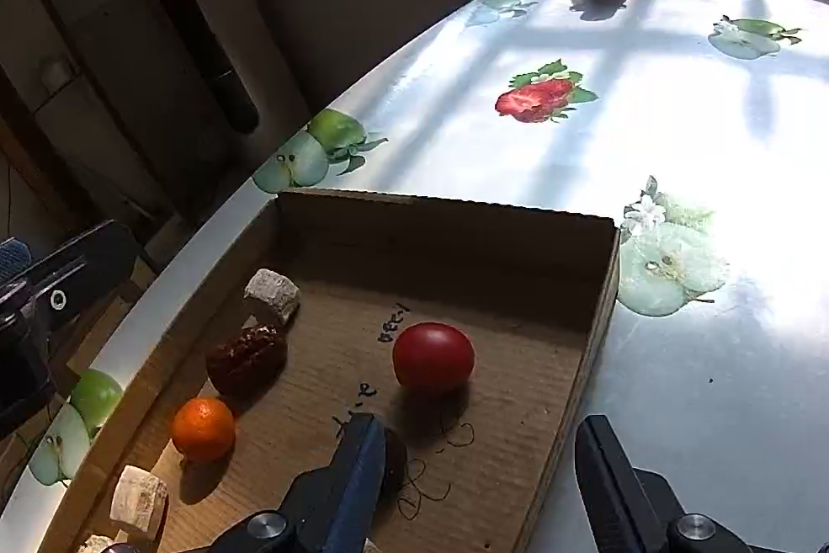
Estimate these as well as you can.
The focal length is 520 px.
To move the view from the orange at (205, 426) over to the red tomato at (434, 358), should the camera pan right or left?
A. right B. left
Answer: A.
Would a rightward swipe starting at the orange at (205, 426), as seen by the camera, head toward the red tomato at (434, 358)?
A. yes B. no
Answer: A.
